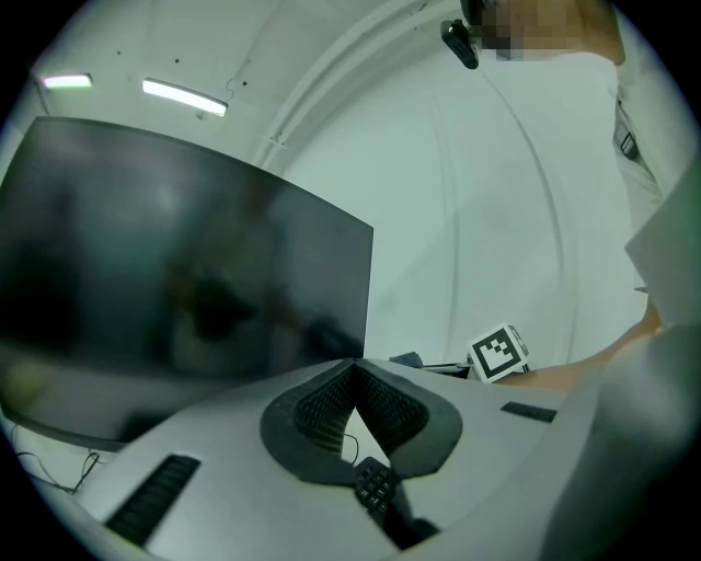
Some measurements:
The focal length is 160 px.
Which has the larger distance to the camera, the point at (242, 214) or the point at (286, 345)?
The point at (286, 345).
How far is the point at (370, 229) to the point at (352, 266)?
Roughly 9.7 centimetres.
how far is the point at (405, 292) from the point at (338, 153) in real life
Roughly 122.1 centimetres.
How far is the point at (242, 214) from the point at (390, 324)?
Roughly 53.6 centimetres.
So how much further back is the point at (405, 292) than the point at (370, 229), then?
Roughly 21.9 centimetres.
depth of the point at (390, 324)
Roughly 56.6 centimetres.
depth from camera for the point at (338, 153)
Roughly 112.2 centimetres.
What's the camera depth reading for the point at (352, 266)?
Roughly 28.9 centimetres.
